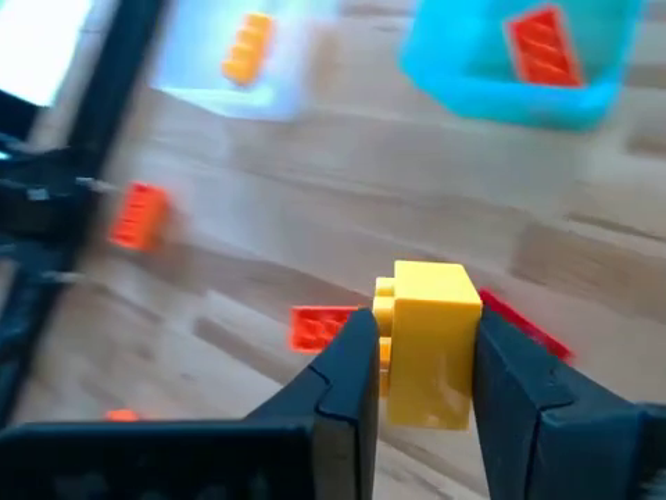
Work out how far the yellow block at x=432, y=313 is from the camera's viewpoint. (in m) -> It's 0.096m away.
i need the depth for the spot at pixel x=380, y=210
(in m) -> About 0.340m from the camera.
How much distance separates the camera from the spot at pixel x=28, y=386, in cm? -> The depth is 54.3cm.
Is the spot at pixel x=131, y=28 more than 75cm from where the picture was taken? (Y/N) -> N
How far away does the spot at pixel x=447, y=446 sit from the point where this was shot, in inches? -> It's 11.0in away.
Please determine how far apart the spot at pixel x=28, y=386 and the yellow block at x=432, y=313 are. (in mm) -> It's about 595mm.
